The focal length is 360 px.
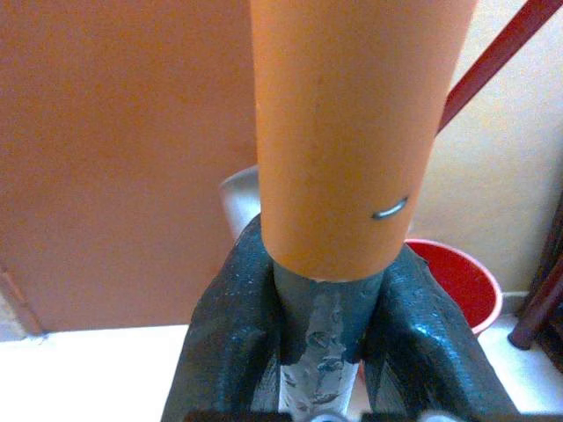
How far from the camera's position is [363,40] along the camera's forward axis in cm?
4.8

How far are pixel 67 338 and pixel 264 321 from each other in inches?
43.86

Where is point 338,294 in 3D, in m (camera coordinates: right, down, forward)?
(0.009, 0.014, 0.061)

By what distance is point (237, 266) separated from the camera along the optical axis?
0.069 meters

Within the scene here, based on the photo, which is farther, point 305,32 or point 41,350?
point 41,350

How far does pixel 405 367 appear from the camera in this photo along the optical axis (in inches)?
2.37

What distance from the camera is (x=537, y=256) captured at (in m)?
0.947

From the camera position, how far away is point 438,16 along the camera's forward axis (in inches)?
1.88

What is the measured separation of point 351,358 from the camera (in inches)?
2.92

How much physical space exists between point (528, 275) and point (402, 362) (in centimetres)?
115.4

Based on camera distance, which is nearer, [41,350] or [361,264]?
[361,264]

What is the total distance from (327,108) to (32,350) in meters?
1.172

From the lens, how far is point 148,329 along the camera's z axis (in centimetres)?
97.8

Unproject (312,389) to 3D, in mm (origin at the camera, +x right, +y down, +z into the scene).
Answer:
(6, 40, 79)

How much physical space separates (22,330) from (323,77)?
1.177 m

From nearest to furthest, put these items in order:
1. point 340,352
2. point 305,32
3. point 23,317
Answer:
1. point 305,32
2. point 340,352
3. point 23,317

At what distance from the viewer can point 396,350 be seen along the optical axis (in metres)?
0.062

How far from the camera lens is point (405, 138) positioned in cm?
5.7

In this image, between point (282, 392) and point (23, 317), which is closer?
point (282, 392)

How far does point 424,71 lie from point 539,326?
106.7cm

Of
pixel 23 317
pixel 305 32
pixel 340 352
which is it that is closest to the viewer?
pixel 305 32

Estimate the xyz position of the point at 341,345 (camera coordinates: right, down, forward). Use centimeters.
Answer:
(1.1, 2.6, 7.0)
